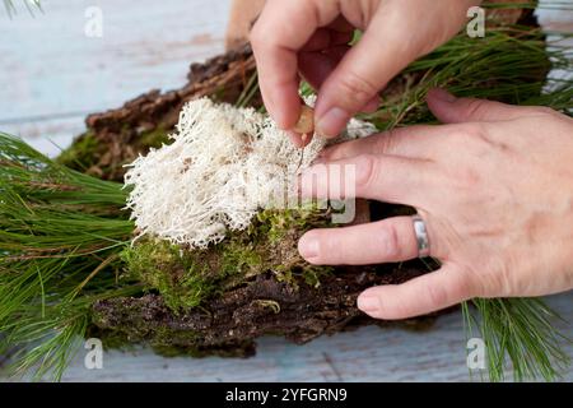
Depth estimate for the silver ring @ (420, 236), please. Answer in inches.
Roughly 17.2 inches.
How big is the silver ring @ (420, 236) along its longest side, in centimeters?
2.0 centimeters end to end.
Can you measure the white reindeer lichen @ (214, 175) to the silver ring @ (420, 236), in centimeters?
Best guess: 11.0 centimeters.
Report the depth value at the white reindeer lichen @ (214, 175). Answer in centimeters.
It's about 47.0 centimeters away.
